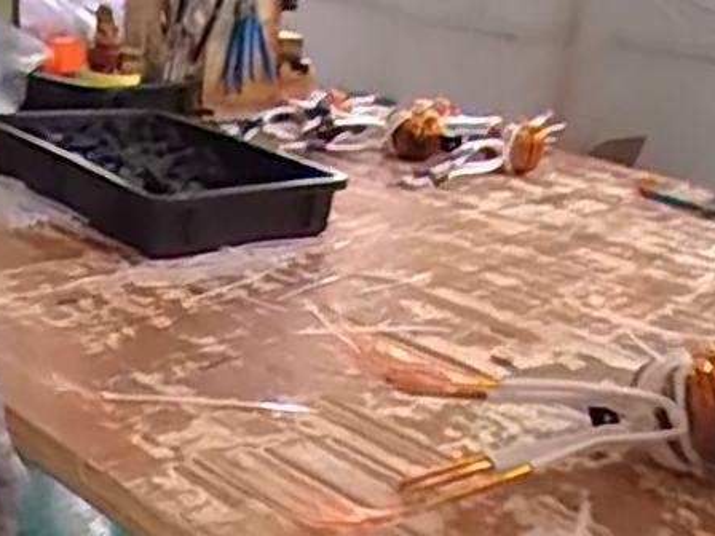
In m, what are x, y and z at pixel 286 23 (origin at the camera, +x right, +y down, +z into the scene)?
(-0.125, -0.432, 1.766)

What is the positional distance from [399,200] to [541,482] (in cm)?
73.4

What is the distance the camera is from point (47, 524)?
163.5 cm

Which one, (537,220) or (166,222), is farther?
(537,220)

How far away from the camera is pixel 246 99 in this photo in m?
1.697

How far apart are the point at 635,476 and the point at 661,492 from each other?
1.8 cm

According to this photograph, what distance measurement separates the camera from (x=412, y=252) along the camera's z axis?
3.403 feet

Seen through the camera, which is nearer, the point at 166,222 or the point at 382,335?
the point at 382,335

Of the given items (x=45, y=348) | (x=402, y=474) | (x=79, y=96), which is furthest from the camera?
(x=79, y=96)

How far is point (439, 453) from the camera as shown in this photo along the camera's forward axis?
0.642 m

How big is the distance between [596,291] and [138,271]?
1.494ft

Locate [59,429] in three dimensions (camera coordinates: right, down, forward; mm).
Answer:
(-178, 97, 596)

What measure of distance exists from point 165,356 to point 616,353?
0.369m

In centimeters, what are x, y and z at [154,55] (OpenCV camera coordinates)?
(-32.4, -34.0, 158.9)

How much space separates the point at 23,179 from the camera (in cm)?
106.3

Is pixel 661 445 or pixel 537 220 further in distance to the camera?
pixel 537 220

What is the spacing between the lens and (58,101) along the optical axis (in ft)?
4.704

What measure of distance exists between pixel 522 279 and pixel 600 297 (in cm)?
7.8

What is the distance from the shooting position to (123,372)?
68.1 centimetres

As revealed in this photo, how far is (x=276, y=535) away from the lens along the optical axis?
0.523m

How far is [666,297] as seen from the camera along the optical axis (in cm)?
102.9

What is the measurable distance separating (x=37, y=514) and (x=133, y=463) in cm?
117.1

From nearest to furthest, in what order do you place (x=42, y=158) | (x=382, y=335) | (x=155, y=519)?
1. (x=155, y=519)
2. (x=382, y=335)
3. (x=42, y=158)
